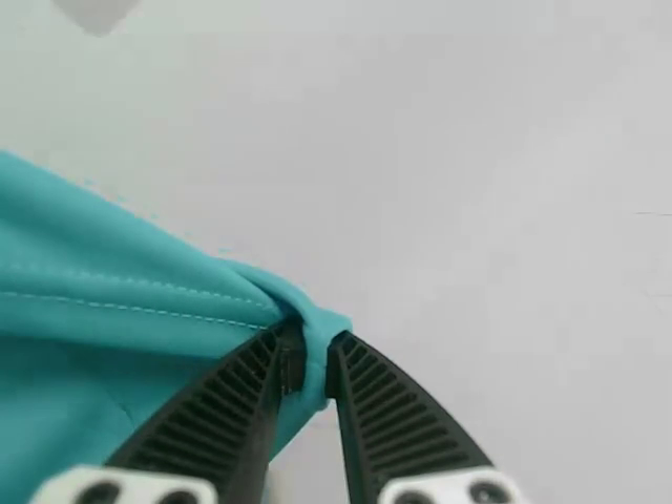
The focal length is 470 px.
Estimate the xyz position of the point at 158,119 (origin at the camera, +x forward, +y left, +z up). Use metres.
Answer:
(0.451, 0.179, 0.127)

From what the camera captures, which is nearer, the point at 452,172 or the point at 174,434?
the point at 174,434

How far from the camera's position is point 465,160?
402mm

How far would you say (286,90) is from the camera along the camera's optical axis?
431 millimetres

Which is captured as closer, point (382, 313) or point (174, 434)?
point (174, 434)

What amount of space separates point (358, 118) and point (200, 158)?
0.507 ft

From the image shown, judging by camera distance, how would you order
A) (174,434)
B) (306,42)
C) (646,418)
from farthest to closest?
(306,42)
(646,418)
(174,434)

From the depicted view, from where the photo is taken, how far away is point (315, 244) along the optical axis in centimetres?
43.5

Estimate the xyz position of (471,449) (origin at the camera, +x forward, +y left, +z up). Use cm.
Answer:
(8.6, -2.3, -3.6)

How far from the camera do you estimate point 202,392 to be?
9.6 cm

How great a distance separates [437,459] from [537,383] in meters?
0.35

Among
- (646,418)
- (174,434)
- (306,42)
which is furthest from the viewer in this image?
(306,42)

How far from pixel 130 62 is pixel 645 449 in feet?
1.81

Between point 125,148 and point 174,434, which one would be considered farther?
point 125,148

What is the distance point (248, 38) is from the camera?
433 mm

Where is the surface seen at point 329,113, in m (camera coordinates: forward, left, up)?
(0.427, 0.015, 0.125)

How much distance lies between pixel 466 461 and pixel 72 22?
1.674 feet

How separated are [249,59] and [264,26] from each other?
3.1 centimetres

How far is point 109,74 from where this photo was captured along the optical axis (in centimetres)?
44.0

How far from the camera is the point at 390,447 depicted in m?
0.09

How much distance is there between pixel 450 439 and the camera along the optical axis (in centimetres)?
8.8

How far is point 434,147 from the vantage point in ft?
1.36

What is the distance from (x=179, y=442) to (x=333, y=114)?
37.7cm
